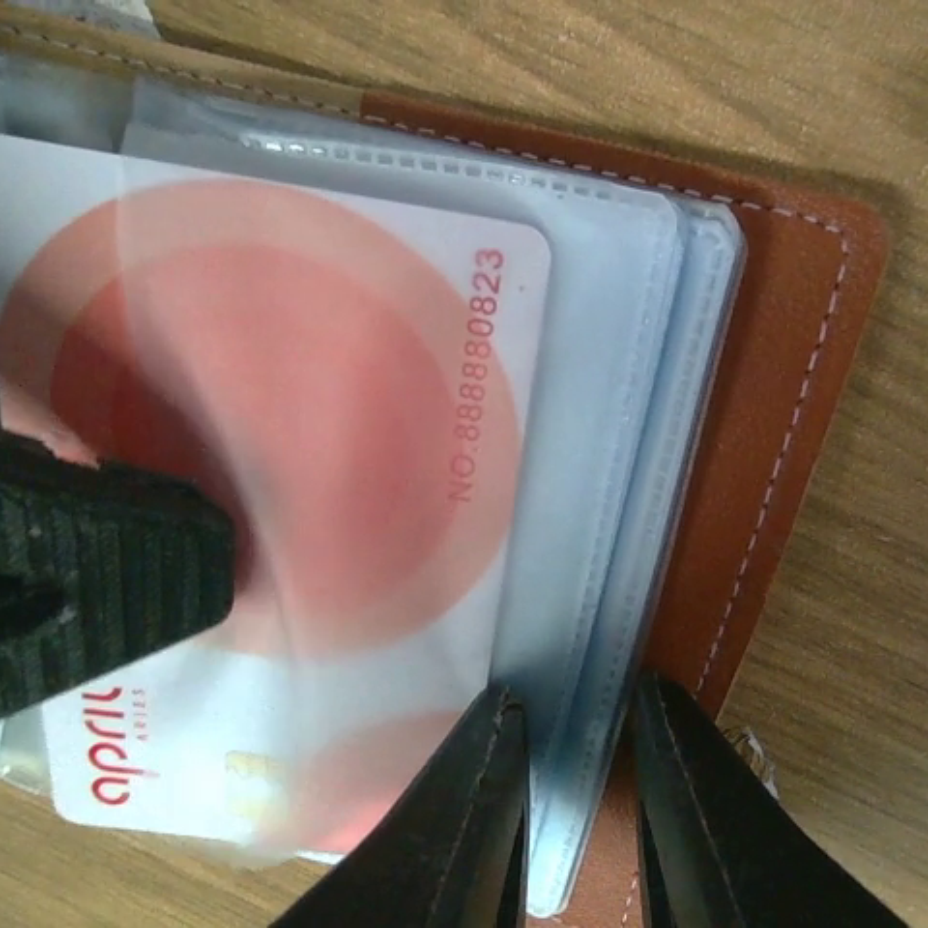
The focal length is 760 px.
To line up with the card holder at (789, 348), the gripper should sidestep right.
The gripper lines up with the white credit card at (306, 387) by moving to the left.
